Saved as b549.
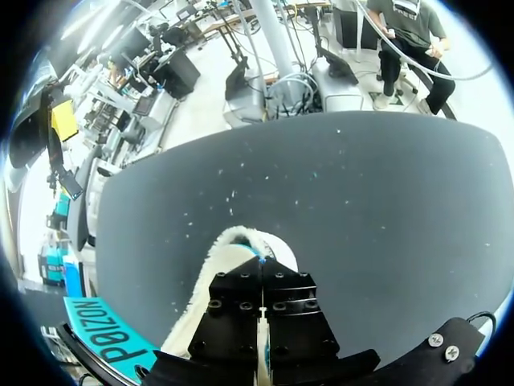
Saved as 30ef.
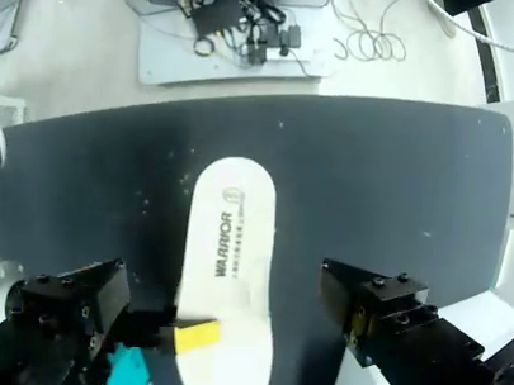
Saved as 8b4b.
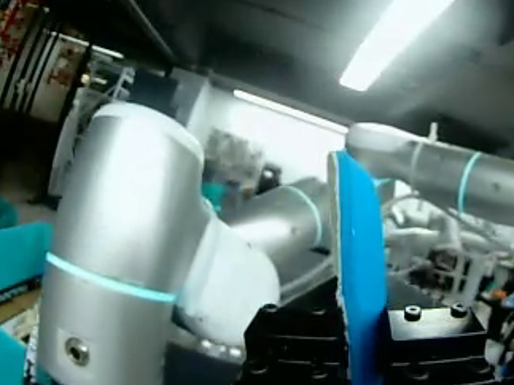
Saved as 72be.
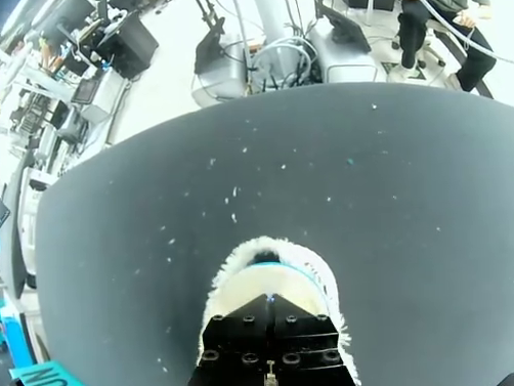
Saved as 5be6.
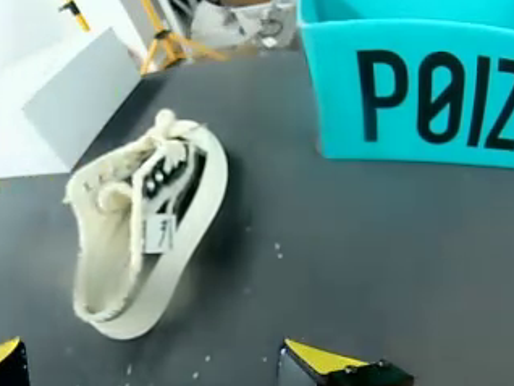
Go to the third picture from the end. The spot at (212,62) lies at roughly 4.377 meters from the camera.
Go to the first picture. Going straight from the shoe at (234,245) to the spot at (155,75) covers 2.180 meters.
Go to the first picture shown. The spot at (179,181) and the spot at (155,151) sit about 1.588 meters from each other.
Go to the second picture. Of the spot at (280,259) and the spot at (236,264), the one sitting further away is the spot at (280,259).
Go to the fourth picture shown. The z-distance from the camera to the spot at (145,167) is 0.215 meters.
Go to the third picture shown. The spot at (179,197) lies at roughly 0.212 meters from the camera.
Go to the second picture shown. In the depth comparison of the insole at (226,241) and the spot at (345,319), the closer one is the spot at (345,319).
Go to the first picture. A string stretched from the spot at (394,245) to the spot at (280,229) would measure 0.123 meters.
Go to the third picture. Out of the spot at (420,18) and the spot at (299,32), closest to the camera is the spot at (420,18).
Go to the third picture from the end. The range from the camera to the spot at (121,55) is 4.235 meters.
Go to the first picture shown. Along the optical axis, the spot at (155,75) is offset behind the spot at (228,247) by 1.136 meters.
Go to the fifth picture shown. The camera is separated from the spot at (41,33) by 1.526 meters.
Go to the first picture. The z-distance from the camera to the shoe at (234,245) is 0.133 meters.
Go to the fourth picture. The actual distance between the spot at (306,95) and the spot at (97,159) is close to 0.291 meters.
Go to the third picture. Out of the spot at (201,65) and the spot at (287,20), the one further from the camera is the spot at (201,65).
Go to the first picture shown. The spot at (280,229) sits 0.172 meters from the camera.
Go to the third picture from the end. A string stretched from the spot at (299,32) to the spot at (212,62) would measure 1.619 meters.
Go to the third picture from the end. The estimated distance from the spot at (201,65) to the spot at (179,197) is 4.623 meters.
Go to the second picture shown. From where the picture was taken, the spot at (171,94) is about 1.025 meters away.
